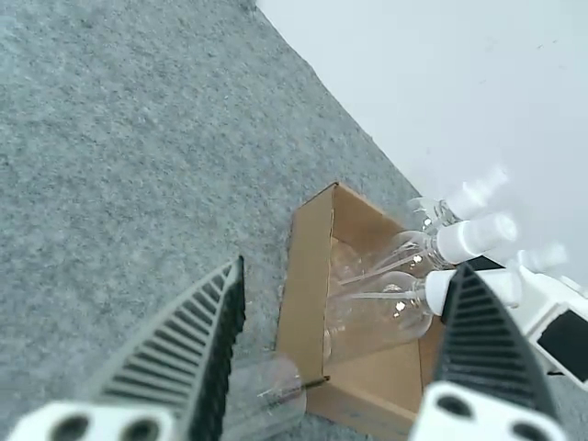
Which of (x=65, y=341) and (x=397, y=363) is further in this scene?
(x=397, y=363)

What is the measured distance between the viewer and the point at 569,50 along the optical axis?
380 millimetres

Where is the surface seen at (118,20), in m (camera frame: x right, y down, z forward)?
(-0.123, -0.143, 0.294)

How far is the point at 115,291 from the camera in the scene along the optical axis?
0.697 feet

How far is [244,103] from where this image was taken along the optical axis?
33.3 centimetres

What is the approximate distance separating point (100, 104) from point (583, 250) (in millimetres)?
517

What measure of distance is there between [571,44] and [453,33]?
0.10 meters

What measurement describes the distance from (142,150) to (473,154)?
0.38 m

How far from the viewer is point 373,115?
1.667ft

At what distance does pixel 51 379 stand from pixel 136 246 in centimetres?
7.5

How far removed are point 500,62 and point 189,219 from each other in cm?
34.9

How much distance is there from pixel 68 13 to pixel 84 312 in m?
0.20

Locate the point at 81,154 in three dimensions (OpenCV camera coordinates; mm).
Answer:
(-118, -39, 233)

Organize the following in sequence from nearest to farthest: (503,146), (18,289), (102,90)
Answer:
(18,289)
(102,90)
(503,146)

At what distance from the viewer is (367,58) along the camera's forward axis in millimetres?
473

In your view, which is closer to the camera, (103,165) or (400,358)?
(103,165)

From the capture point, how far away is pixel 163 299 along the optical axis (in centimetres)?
22.5

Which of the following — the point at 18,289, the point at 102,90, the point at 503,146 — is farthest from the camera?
the point at 503,146

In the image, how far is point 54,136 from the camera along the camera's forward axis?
0.23m

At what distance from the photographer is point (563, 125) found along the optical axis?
1.362 ft

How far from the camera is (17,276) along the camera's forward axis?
7.52 inches

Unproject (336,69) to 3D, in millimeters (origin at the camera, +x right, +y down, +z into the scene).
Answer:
(52, -184, 495)

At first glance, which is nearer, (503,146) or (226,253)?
(226,253)
